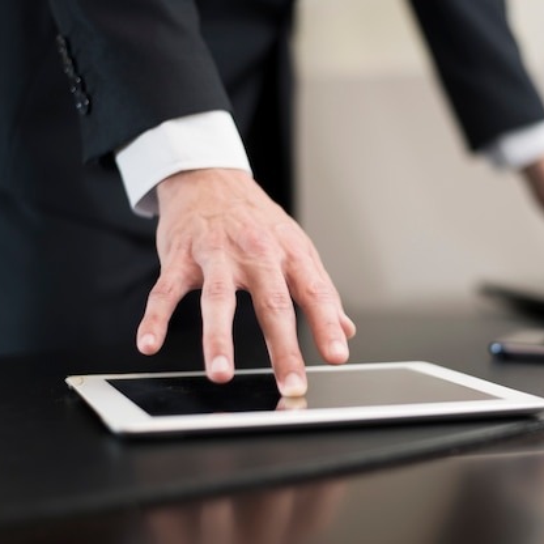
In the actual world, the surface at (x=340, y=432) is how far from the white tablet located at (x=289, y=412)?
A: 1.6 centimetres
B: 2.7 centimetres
B: 2.7 centimetres
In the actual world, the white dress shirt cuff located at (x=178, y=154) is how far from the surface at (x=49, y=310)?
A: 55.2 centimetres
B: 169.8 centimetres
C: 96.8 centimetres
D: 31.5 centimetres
D: 31.5 centimetres
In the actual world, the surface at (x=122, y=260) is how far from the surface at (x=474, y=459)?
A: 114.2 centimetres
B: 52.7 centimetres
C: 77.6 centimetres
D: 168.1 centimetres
B: 52.7 centimetres
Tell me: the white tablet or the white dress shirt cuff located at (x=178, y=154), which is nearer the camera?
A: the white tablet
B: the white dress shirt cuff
A: the white tablet
